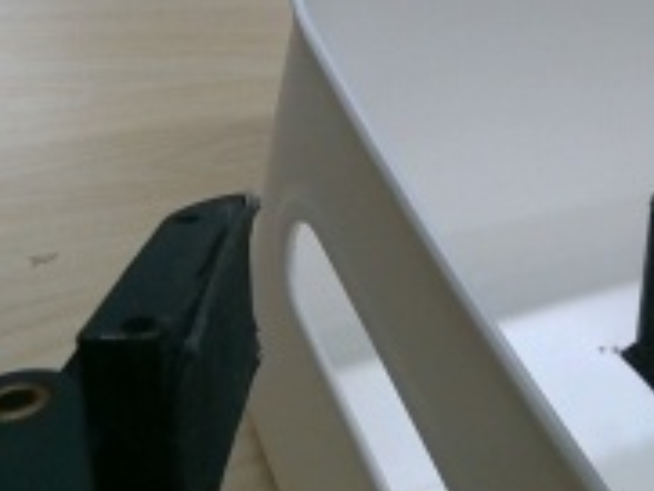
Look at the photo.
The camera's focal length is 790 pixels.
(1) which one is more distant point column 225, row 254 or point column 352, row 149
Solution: Point column 352, row 149
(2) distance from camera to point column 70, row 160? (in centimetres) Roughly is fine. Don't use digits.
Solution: Thirty-two centimetres
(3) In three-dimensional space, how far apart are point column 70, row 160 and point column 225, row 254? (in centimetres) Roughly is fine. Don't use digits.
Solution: Twenty-five centimetres
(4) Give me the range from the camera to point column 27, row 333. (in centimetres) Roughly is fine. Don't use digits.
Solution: Twenty-seven centimetres
